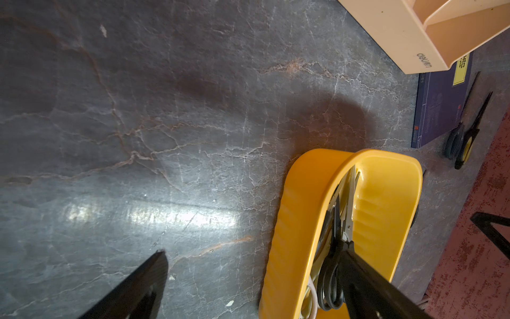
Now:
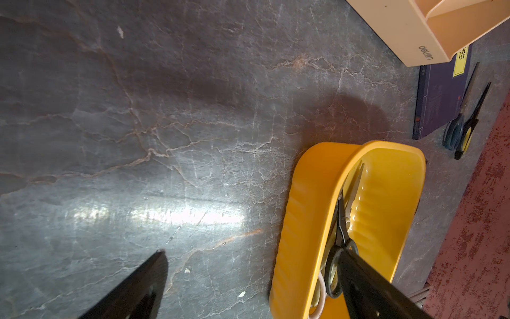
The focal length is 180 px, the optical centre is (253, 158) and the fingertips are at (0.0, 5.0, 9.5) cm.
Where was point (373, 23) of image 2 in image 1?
[370, 29]
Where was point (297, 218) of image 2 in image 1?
[287, 225]
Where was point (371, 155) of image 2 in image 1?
[367, 164]
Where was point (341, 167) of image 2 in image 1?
[333, 174]
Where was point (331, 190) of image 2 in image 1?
[322, 198]
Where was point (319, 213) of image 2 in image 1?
[309, 221]
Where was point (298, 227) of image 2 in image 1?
[287, 235]
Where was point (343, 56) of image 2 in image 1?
[339, 62]
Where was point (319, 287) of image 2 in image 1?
[311, 298]
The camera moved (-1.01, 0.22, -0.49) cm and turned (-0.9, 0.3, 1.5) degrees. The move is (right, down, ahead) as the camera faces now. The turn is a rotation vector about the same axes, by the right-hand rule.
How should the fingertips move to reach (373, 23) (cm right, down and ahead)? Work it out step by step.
Same point in image 1: (370, 29)
Lens distortion: small
Without the rotation = (370, 29) rotated by (0.9, -0.3, -1.5) degrees = (367, 22)
Parallax in x = 367 - 373 = -6 px, too small to triangulate
Depth by eye ≈ 19.3 cm
Right of the camera ≈ 13.0 cm
Down from the camera ≈ -13.6 cm
From the fingertips = (right, down, depth) - fingertips = (13.0, -13.6, 19.3) - (0.0, 5.0, 9.5) = (13.0, -18.6, 9.8) cm
Between the fingers? no
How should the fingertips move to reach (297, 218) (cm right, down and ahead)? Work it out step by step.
Same point in image 1: (287, 225)
Lens distortion: small
Without the rotation = (287, 225) rotated by (0.9, -0.3, -1.5) degrees = (288, 221)
Parallax in x = 288 - 297 = -9 px, too small to triangulate
Depth by eye ≈ 17.8 cm
Right of the camera ≈ 4.4 cm
Down from the camera ≈ 5.6 cm
From the fingertips = (right, down, depth) - fingertips = (4.4, 5.6, 17.8) - (0.0, 5.0, 9.5) = (4.4, 0.6, 8.3) cm
Between the fingers? no
